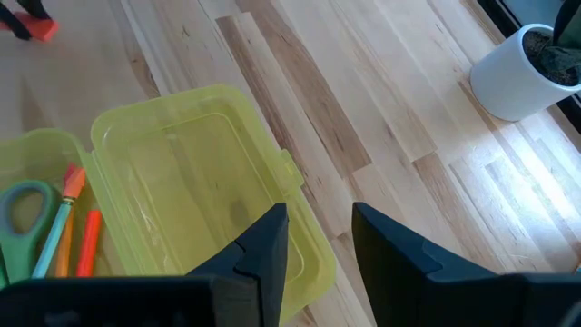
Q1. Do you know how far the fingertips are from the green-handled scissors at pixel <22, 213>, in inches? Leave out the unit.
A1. 10.5

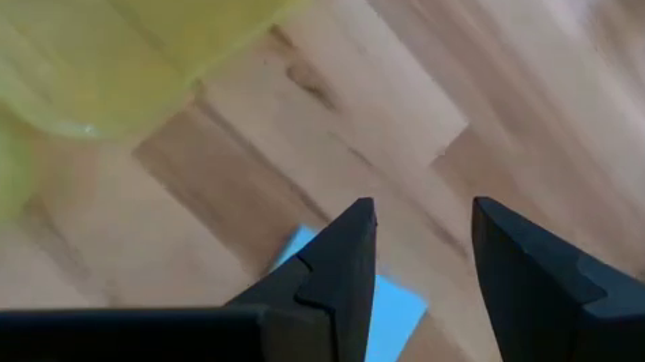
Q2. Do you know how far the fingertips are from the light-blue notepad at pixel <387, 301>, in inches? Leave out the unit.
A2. 5.0

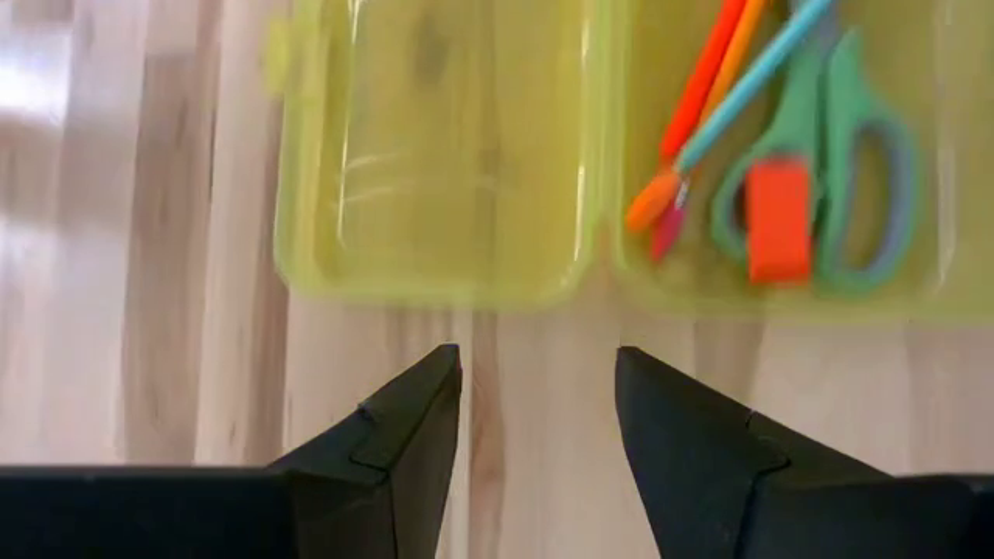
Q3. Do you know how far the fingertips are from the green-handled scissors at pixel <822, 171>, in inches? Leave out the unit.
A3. 6.1

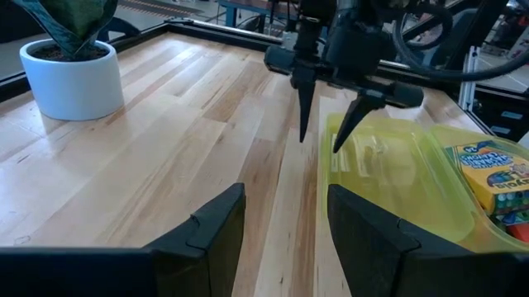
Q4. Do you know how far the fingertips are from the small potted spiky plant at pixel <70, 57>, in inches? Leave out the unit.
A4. 13.4

